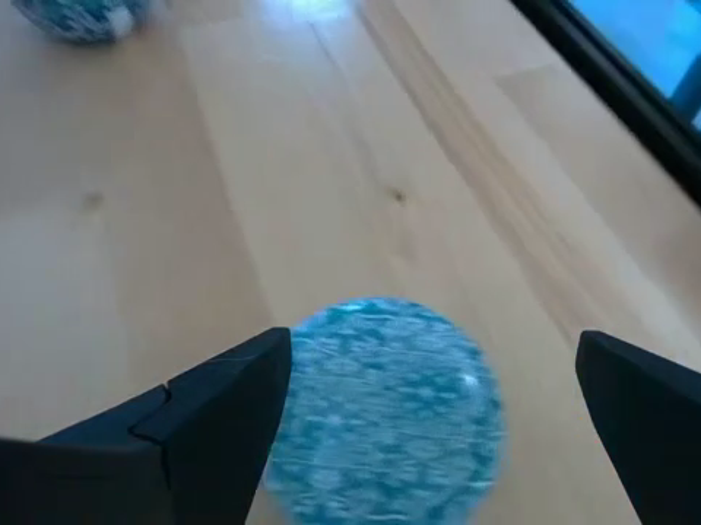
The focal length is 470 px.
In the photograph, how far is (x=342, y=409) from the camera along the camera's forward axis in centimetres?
11.2

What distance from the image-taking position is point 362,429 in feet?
0.358

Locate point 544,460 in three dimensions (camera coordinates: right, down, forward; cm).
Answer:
(6.2, 6.3, 14.5)

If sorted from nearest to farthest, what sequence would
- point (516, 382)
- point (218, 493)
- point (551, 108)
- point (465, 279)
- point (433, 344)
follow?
point (218, 493) < point (433, 344) < point (516, 382) < point (465, 279) < point (551, 108)

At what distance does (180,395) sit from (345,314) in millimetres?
60

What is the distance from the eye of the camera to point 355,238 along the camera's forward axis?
18.9 cm

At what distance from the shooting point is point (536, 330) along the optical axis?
0.168 meters

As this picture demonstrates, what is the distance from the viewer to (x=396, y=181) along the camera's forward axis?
0.669ft

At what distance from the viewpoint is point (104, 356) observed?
164mm

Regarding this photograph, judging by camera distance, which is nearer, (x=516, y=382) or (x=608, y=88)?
(x=516, y=382)

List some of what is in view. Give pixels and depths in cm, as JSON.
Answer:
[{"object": "blue patterned tin", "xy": [384, 410], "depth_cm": 11.0}]

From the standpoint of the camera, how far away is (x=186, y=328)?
0.554 ft

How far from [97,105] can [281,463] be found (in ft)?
0.635

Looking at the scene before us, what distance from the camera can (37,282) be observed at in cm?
17.8

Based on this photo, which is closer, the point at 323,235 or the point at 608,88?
the point at 323,235

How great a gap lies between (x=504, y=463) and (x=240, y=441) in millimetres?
98

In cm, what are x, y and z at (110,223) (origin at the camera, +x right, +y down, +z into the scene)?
(-9.3, -1.5, 19.1)

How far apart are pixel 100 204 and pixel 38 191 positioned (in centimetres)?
2.6
